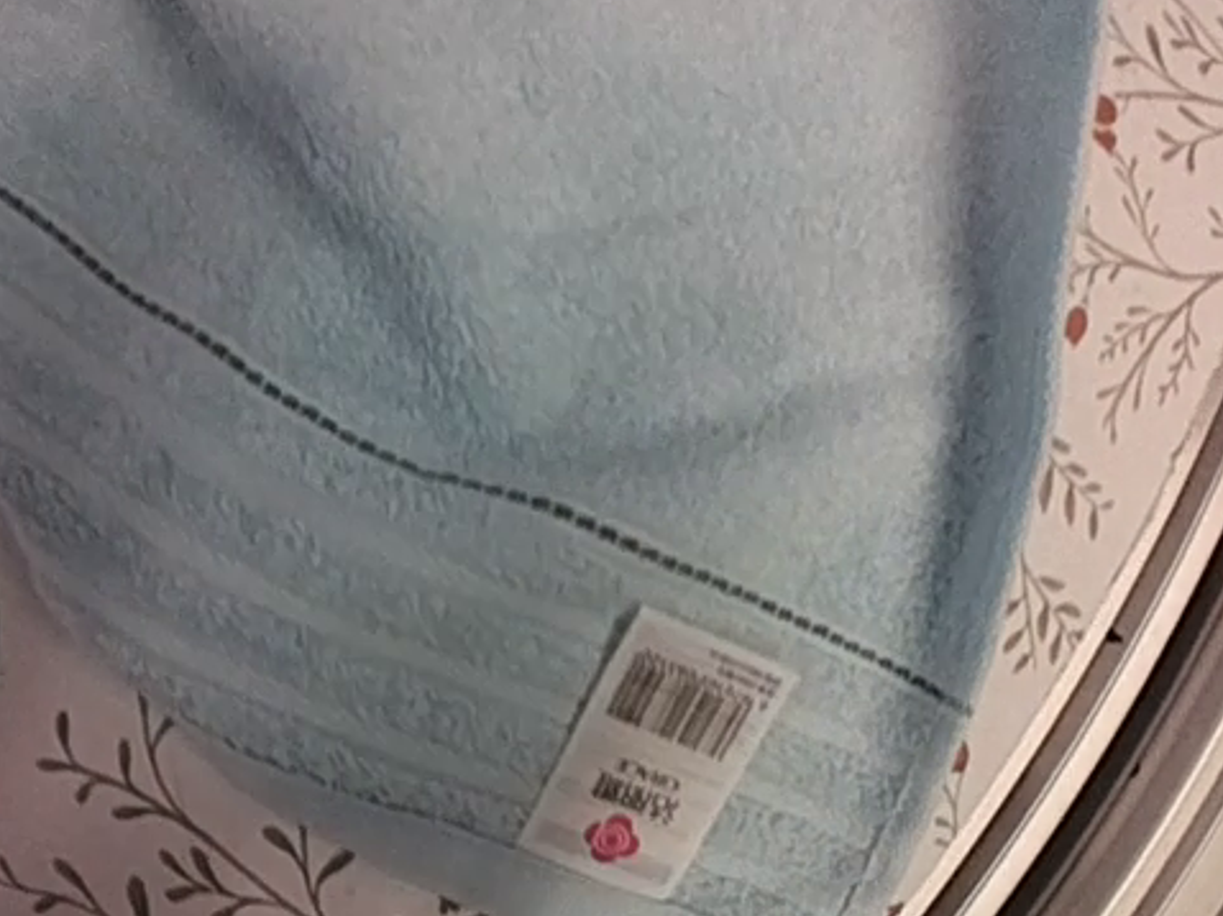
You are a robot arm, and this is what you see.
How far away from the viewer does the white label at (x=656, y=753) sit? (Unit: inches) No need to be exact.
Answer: 6 in.
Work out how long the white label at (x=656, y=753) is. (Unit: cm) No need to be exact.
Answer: 5 cm.
